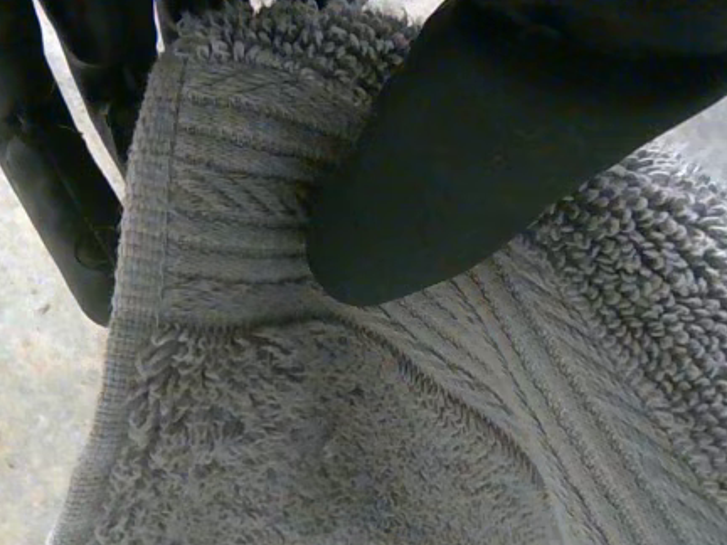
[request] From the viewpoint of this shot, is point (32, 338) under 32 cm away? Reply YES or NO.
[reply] NO
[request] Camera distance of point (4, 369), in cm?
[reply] about 62.1 cm
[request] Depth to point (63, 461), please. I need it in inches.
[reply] about 24.4 in
